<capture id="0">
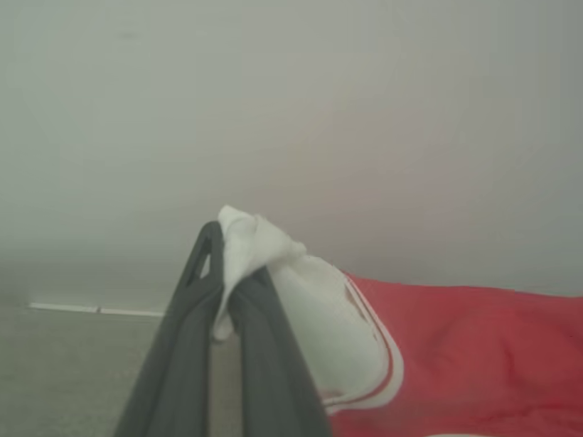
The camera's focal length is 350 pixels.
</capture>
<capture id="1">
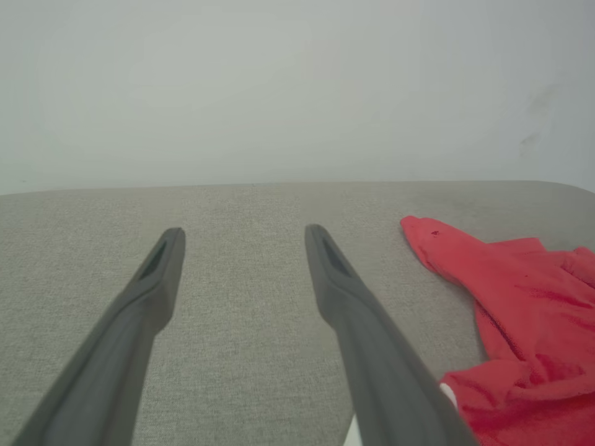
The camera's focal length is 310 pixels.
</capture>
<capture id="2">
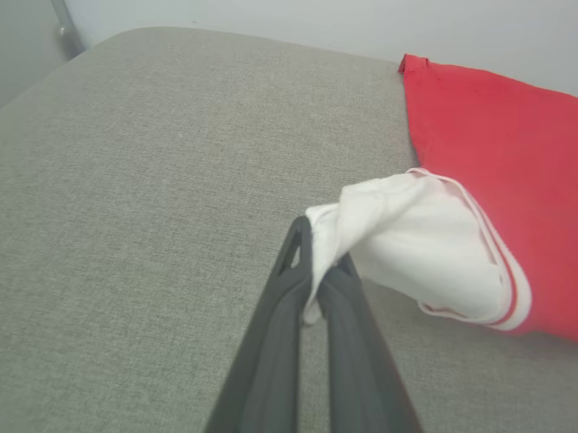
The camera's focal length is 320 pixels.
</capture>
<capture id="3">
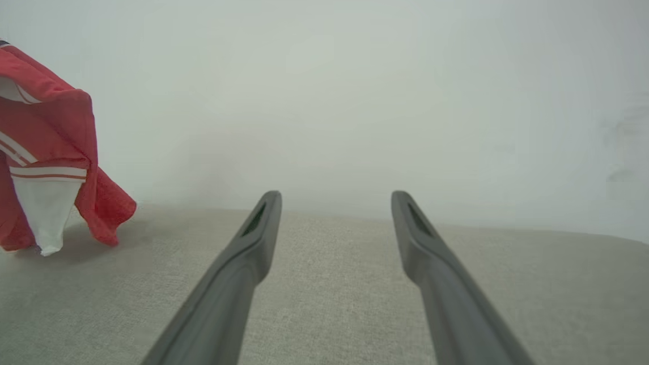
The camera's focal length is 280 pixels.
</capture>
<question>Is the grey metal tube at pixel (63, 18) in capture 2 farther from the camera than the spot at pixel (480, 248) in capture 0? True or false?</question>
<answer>True.</answer>
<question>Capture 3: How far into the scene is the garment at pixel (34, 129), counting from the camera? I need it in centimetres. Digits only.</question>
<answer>29.1</answer>
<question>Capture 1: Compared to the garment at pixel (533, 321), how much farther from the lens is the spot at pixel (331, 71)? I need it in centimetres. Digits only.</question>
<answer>30.5</answer>
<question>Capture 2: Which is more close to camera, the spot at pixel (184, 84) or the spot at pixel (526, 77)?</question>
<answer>spot at pixel (184, 84)</answer>
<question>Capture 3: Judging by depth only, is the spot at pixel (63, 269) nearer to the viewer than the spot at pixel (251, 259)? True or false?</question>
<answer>False.</answer>
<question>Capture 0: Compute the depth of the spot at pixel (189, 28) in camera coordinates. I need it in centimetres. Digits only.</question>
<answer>26.1</answer>
